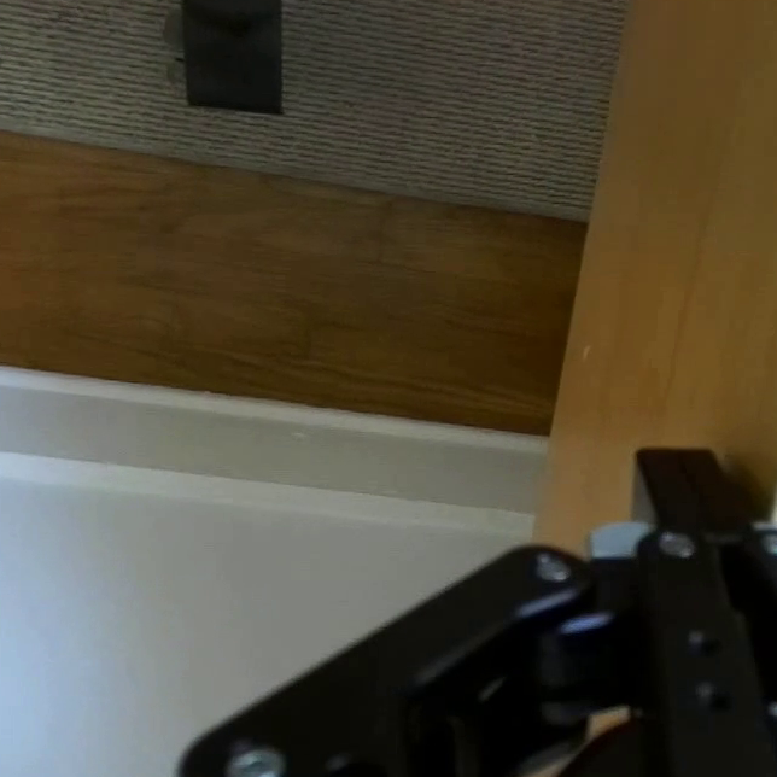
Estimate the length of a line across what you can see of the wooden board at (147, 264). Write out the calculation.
Real size ≈ 19.8 cm
Endpoints: (130, 381), (163, 160)
Size in pixels = √((163 - 130)² + (381 - 160)²) = 223 px
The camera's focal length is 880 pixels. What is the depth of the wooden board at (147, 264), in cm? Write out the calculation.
Depth = focal length × real size / size in pixels = 880 × 19.8 / 223 = 78.1 cm
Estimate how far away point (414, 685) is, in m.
0.096
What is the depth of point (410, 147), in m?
0.756
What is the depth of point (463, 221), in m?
0.783
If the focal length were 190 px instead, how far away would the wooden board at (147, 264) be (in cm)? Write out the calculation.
Depth = focal length × real size / size in pixels = 190 × 19.8 / 223 = 16.9 cm
